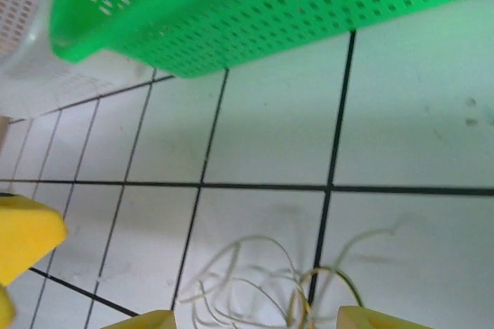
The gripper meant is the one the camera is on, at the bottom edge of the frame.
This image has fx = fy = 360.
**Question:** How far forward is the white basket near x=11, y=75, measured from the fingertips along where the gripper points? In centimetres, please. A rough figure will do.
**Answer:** 24 centimetres

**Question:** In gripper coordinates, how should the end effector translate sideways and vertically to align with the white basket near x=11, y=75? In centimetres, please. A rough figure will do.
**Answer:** 20 centimetres to the left, 3 centimetres up

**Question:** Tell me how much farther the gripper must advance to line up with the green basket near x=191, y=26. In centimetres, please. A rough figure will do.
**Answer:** 15 centimetres

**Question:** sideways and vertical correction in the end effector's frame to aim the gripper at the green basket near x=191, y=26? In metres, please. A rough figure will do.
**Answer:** 0.03 metres to the left, 0.07 metres up

